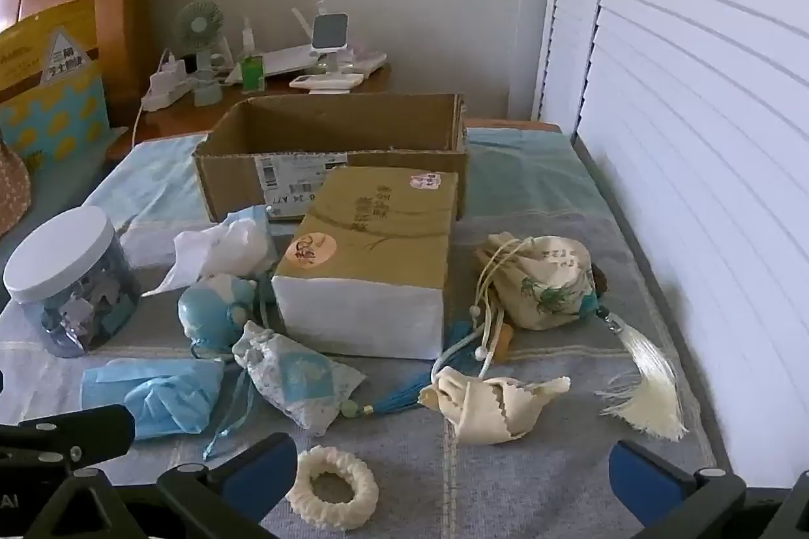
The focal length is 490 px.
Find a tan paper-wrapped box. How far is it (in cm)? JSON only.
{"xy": [367, 266], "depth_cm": 25.8}
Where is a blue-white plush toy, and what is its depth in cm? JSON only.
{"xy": [214, 309], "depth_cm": 26.4}
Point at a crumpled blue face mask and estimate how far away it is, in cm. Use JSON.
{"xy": [159, 397], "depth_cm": 22.5}
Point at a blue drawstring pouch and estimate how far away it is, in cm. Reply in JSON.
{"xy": [296, 377], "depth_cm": 25.0}
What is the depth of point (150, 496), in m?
0.07
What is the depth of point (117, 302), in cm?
29.4
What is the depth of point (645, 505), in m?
0.10
